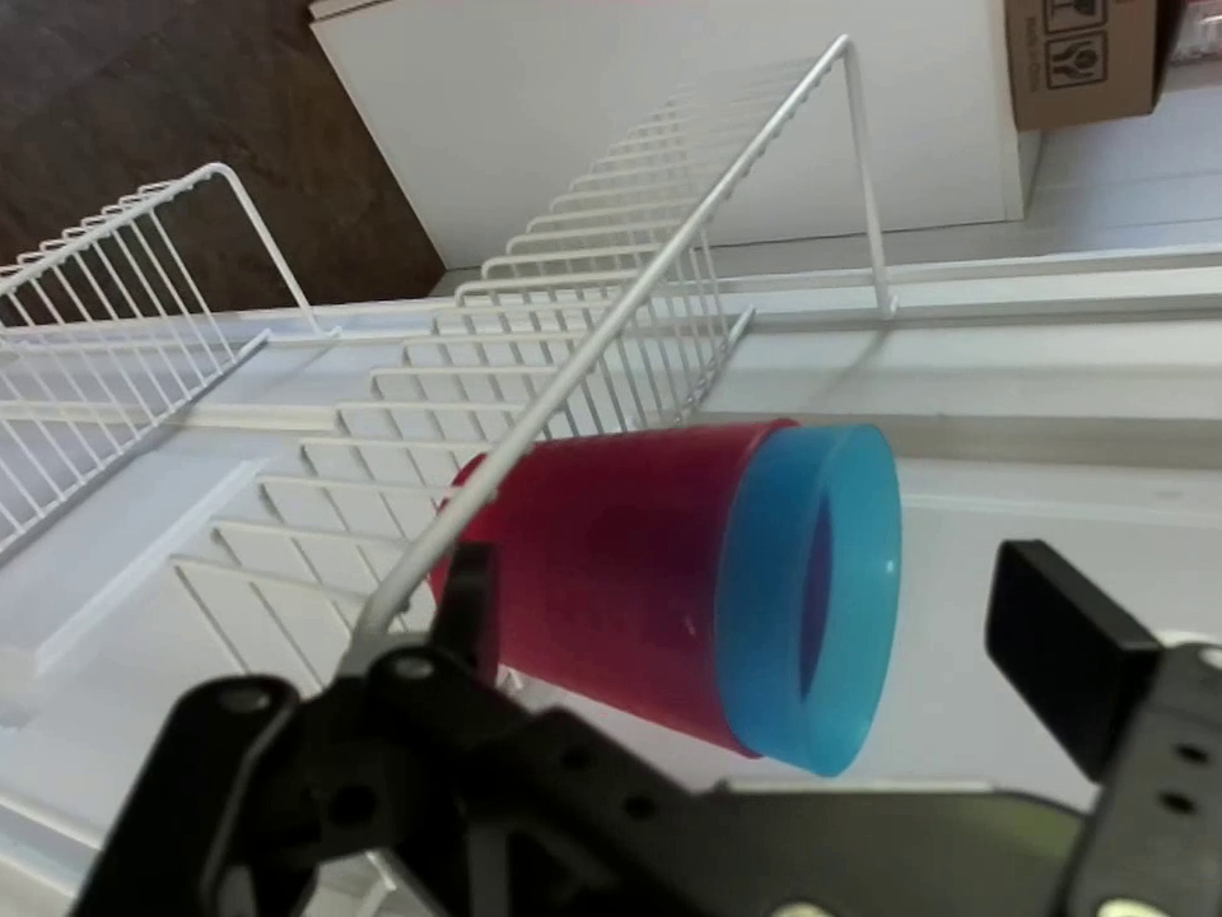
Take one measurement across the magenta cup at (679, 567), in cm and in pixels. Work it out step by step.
Real size ≈ 6.5 cm
Edge pixels: (667, 727), (690, 427)
Size in pixels = √((690 - 667)² + (727 - 427)²) = 301 px
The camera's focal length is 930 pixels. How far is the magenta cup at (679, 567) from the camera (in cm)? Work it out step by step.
Depth = focal length · real size / size in pixels = 930 · 6.5 / 301 = 20.1 cm
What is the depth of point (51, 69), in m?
0.860
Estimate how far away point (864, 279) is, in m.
0.404
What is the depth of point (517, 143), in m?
1.078
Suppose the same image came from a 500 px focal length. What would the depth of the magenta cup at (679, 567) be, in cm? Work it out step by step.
Depth = focal length · real size / size in pixels = 500 · 6.5 / 301 = 10.8 cm
